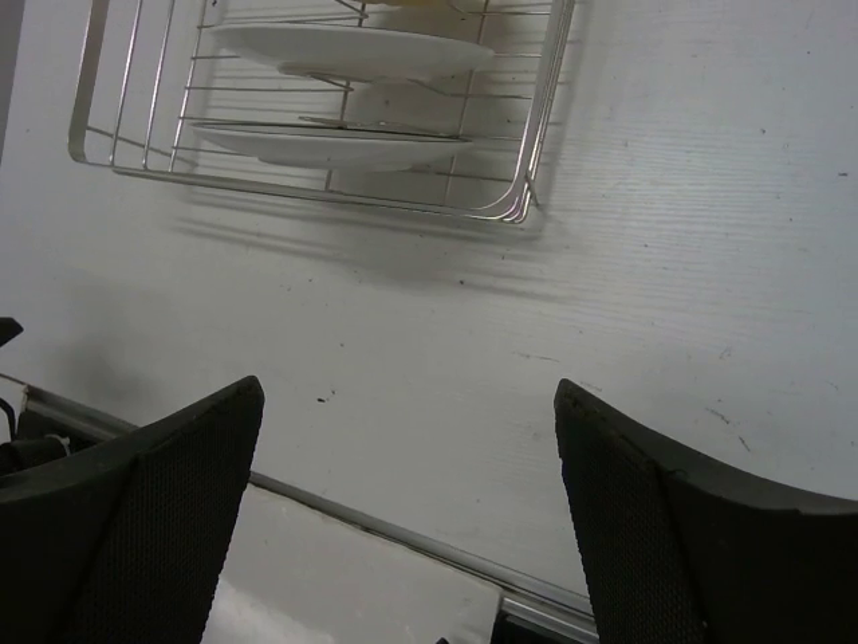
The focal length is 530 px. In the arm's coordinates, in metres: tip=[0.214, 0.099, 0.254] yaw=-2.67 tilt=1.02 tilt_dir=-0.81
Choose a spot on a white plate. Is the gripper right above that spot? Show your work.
White plate: at (331, 50)
Spot straight below the gripper: (569, 376)
Error right in the image ≈ -0.097 m
Error up in the image ≈ 0.180 m
Image right, in the arm's axes = (cos(yaw), sin(yaw)) = (cos(-2.67), sin(-2.67)) = (-0.891, -0.454)
Image up, in the arm's axes = (-sin(yaw), cos(yaw)) = (0.454, -0.891)
Move = error right × image right + error up × image up = -0.097 × (-0.891, -0.454) + 0.180 × (0.454, -0.891) = (0.168, -0.116) m
New position = tip + move = (0.214, 0.099) + (0.168, -0.116) = (0.382, -0.017) m
Length of the move = √(0.168² + (-0.116)²) = 0.204 m
Lined up (within 0.02 m)? 0.204 ≥ 0.02, so no
